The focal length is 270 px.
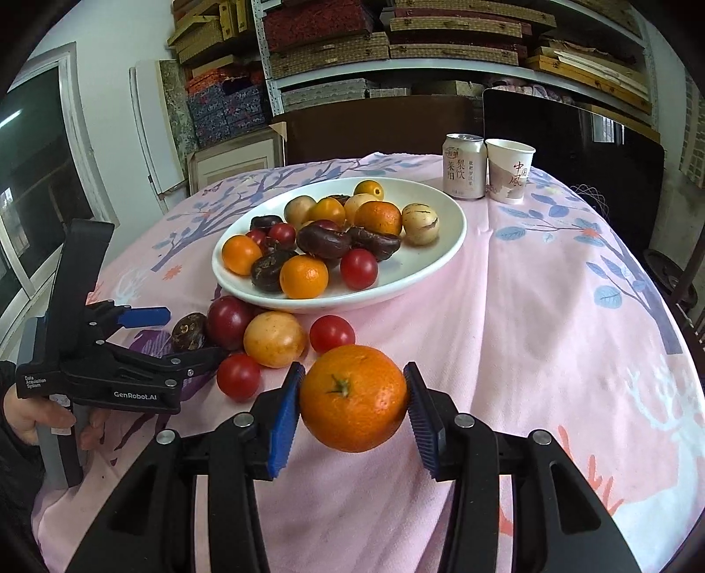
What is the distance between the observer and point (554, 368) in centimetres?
13.6

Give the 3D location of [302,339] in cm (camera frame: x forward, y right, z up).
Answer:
(17.9, -3.5, -2.6)

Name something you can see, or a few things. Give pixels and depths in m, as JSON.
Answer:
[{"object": "pink tablecloth", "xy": [551, 353], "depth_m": 0.143}, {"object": "drink can", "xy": [463, 165], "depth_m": 0.311}, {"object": "paper cup", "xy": [509, 170], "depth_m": 0.285}, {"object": "white plate", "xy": [440, 260], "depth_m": 0.185}, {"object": "orange", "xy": [353, 398], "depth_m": 0.092}]

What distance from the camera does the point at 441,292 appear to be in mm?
212

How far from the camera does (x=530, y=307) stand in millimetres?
178

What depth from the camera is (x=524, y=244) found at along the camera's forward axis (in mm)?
238

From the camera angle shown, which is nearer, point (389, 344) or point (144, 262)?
point (389, 344)

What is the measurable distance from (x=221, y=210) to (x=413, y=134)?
0.86 meters

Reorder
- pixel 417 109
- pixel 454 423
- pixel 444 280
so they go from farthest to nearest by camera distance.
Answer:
pixel 417 109 > pixel 444 280 > pixel 454 423

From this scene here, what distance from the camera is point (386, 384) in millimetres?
97

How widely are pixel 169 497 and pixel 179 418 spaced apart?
14.4cm

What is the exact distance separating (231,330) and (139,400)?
0.278 feet

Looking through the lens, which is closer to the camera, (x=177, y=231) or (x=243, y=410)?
(x=243, y=410)

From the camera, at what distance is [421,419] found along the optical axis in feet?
0.28

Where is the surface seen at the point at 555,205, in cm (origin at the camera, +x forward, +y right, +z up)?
(29.1, 28.7, 13.6)

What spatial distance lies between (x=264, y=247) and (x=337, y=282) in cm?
9.3

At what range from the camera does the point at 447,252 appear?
0.19m

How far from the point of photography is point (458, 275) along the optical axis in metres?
0.22
